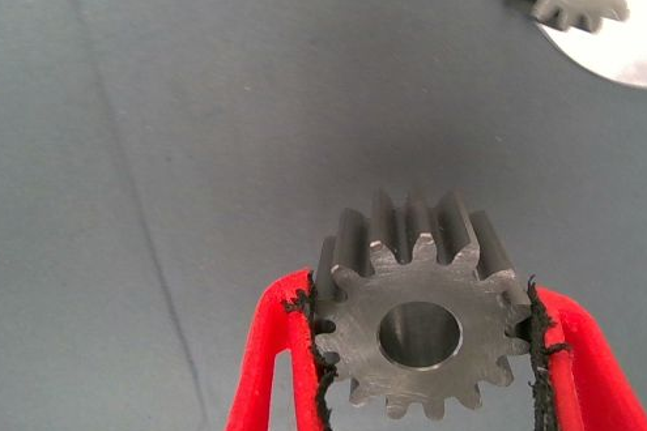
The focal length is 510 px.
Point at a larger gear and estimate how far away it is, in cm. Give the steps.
Location: (421, 302)
Endpoints: (317, 303), (529, 307)
Size in the image = √((529 − 317)² + (307 − 303)²) = 212 px
True size ≈ 3.6 cm
Distance from the camera = focal length × true size / size in the image = 510 × 3.6 / 212 = 8.7 cm
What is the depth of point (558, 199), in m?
0.239
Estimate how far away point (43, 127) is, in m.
0.211
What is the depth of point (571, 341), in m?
0.080
